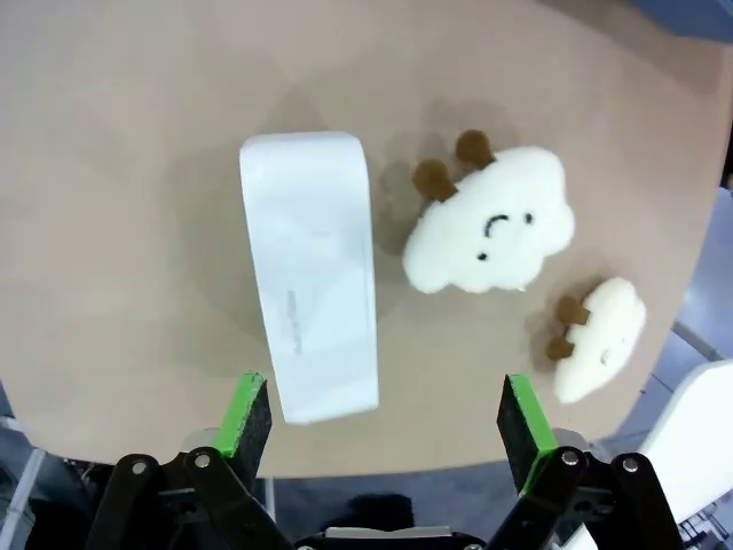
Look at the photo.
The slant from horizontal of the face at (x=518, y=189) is 23 deg.
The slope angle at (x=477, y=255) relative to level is 15 deg.
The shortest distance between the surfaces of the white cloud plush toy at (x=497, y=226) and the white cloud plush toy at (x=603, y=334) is 2.5 inches.
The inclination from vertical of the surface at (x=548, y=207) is 78 deg.
